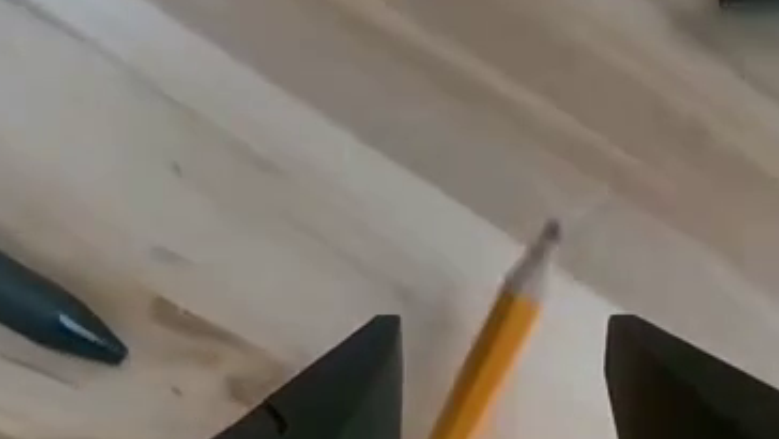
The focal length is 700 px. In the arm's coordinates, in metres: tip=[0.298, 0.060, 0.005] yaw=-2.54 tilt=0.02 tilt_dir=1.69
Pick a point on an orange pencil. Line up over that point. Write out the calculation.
Orange pencil: at (480, 369)
Going straight down, the gripper lands at: (509, 297)
Gap right in the image ~ -0.006 m
Gap up in the image ~ -0.012 m
Image right, in the arm's axes = (cos(yaw), sin(yaw)) = (cos(-2.54), sin(-2.54)) = (-0.824, -0.566)
Image up, in the arm's axes = (-sin(yaw), cos(yaw)) = (0.566, -0.824)
Move = gap right * image right + gap up * image up = -0.006 * (-0.824, -0.566) + (-0.012) * (0.566, -0.824) = (-0.002, 0.013) m
Goal = tip + move = (0.298, 0.060) + (-0.002, 0.013) = (0.296, 0.073) m
Distance to move = sqrt((-0.002)**2 + 0.013**2) = 0.013 m
Lined up to begin with (within 0.02 m)? 0.013 < 0.02, so yes
